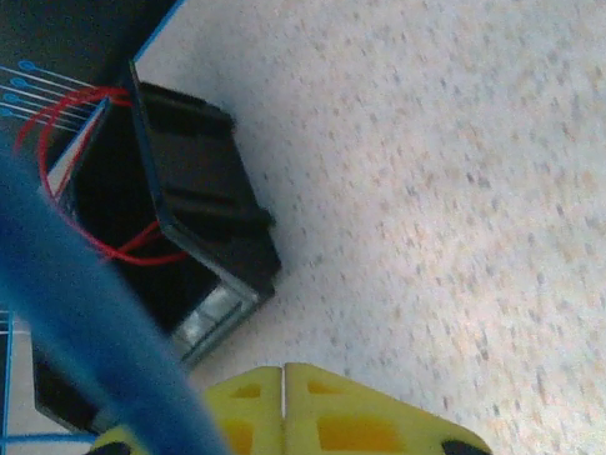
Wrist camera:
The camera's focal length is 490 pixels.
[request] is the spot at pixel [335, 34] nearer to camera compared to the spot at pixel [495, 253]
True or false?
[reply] False
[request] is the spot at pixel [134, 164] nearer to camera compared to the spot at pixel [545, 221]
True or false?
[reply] False
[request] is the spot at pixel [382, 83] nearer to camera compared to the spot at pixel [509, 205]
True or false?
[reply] False
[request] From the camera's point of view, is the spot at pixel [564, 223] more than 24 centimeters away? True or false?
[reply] False
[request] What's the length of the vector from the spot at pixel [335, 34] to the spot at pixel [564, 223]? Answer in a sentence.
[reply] Measured in 3D, the distance from the spot at pixel [335, 34] to the spot at pixel [564, 223] is 16.9 centimeters.
